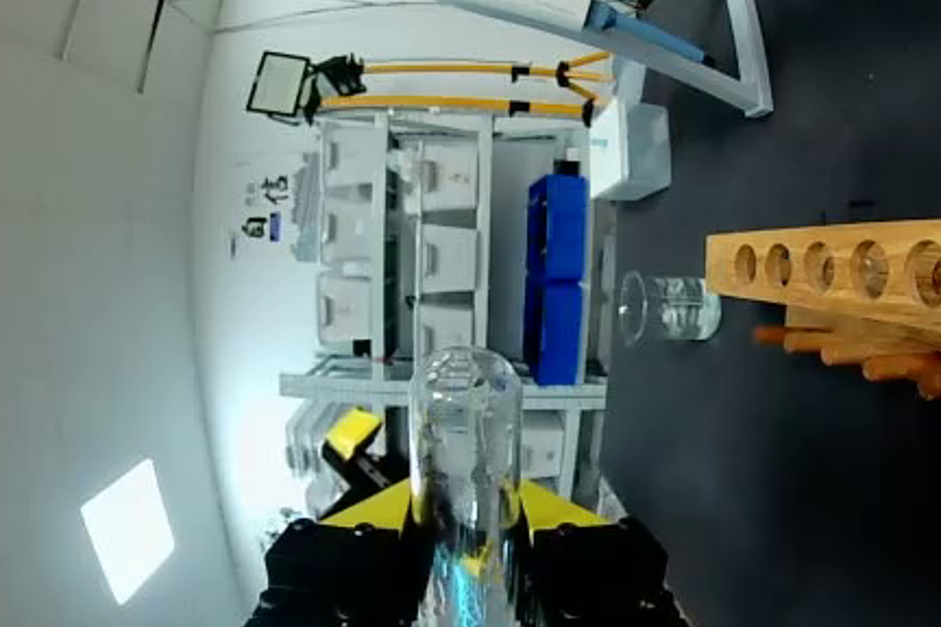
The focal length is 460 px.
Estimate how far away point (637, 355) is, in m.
0.593
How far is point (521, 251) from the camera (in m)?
2.353
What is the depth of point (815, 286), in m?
0.154
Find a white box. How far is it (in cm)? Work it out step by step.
Pixel: (447, 249)
Edges: (447, 227), (447, 290)
Span in the image = 290 - 227 = 63 px
True span ≈ 24.2 cm
Depth = focal length · true span / span in the image = 460 · 24.2 / 63 = 176.7 cm
